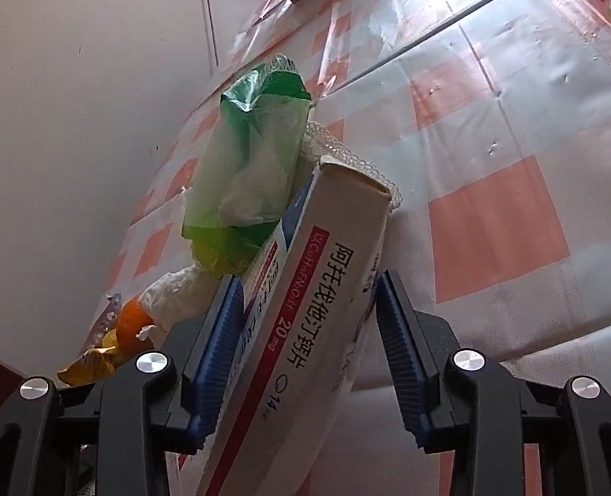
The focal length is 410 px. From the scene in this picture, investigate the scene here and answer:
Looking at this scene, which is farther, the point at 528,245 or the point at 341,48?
the point at 341,48

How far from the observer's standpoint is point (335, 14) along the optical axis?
0.43 m

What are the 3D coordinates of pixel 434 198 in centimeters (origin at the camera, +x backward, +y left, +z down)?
(-18.3, -6.1, -2.2)

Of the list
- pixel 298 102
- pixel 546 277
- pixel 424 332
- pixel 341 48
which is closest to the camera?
pixel 424 332

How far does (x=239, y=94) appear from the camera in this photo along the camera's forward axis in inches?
6.29

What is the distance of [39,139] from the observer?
60.4 cm

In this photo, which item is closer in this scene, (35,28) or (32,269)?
(32,269)

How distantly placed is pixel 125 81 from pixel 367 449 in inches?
34.98

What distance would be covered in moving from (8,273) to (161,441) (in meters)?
0.64

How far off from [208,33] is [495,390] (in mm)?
1201

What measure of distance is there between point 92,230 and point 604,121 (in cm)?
73.9

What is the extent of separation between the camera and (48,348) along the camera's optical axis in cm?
54.7

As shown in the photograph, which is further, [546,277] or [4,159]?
[4,159]

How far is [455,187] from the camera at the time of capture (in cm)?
17.8

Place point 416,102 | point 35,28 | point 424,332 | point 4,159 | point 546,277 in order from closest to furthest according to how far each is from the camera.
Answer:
1. point 424,332
2. point 546,277
3. point 416,102
4. point 4,159
5. point 35,28

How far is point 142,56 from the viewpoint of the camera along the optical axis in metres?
0.83

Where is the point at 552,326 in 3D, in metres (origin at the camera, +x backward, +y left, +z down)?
(-0.115, -0.081, 0.029)

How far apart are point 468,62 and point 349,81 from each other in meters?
0.12

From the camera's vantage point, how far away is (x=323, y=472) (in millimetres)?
146

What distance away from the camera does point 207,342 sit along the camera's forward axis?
0.296ft

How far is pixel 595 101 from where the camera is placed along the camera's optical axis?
13.7cm

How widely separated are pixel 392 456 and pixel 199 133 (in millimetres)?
501

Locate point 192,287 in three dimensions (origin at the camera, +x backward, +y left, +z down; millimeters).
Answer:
(-249, 71, 26)
